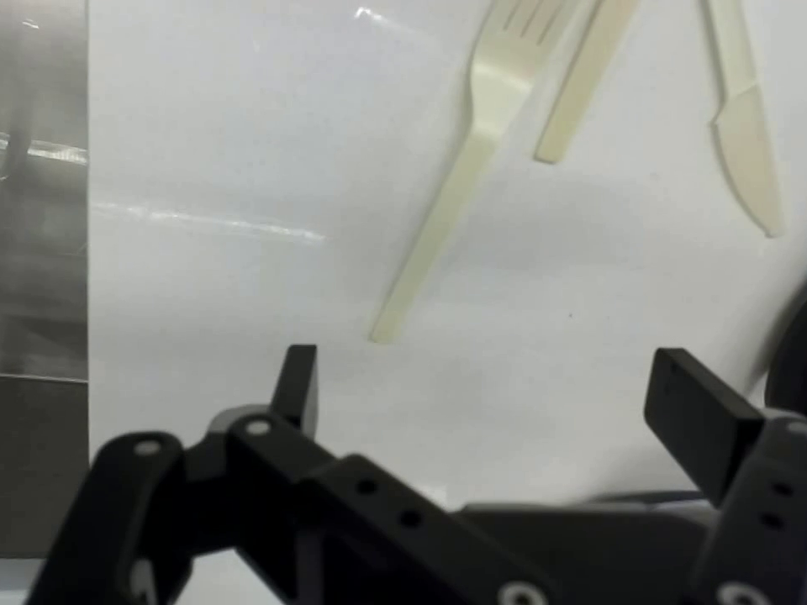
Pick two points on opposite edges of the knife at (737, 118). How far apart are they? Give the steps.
True size ≈ 1.9 cm
Edge pixels: (711, 124), (763, 113)
Size in the image = √((763 − 711)² + (124 − 113)²) = 53 px
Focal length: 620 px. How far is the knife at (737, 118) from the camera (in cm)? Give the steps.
Distance from the camera = focal length × true size ÷ size in the image = 620 × 1.9 ÷ 53 = 22.2 cm
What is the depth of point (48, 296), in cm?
38.9
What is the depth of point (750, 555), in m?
0.075
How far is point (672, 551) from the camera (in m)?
0.087
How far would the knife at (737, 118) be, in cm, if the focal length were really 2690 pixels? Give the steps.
Distance from the camera = focal length × true size ÷ size in the image = 2690 × 1.9 ÷ 53 = 96.4 cm
